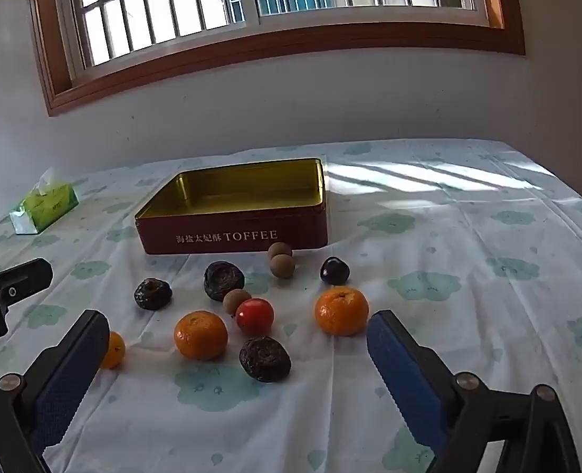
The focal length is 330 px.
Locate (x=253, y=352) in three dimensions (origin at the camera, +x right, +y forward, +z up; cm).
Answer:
(-2.4, 21.5, -8.1)

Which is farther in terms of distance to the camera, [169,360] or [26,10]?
[26,10]

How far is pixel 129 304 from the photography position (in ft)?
0.979

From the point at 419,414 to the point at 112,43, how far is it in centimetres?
134.8

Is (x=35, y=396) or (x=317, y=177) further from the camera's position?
(x=317, y=177)

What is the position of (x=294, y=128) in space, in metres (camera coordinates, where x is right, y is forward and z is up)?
(0.015, 0.826, 0.283)

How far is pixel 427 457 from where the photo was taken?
149mm

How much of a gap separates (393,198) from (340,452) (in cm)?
36.3

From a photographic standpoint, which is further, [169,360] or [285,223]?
[285,223]

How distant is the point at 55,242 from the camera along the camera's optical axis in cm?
43.7

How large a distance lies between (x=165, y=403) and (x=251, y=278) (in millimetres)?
158

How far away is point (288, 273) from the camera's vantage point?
0.316m

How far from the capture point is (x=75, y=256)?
1.294 ft

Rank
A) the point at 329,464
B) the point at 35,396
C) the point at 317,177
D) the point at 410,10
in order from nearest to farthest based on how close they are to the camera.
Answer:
the point at 35,396, the point at 329,464, the point at 317,177, the point at 410,10

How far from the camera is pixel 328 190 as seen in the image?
1.668ft

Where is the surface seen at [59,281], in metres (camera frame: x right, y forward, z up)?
(-0.292, 0.337, -0.062)

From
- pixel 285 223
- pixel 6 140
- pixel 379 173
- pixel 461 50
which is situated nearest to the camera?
pixel 285 223

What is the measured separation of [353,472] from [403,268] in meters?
0.206

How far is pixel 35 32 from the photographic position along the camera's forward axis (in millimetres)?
697

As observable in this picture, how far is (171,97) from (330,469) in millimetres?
920

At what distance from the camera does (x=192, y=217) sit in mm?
356

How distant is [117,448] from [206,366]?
0.095 metres

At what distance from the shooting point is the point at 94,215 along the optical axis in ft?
1.711
